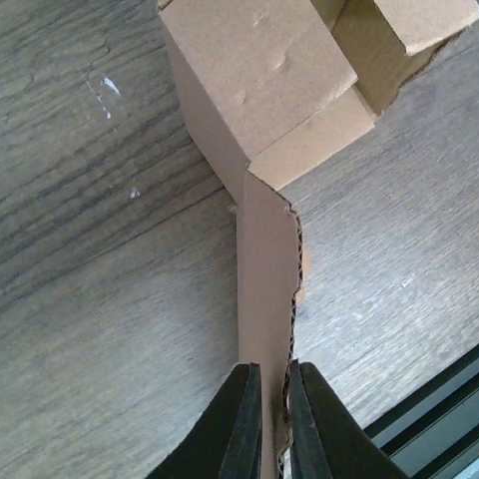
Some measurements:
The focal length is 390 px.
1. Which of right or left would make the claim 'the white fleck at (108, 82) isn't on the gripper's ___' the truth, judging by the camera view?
right
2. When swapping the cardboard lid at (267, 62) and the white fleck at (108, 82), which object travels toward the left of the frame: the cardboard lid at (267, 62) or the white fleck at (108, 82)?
the cardboard lid
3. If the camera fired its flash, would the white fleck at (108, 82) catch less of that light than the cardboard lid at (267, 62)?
yes
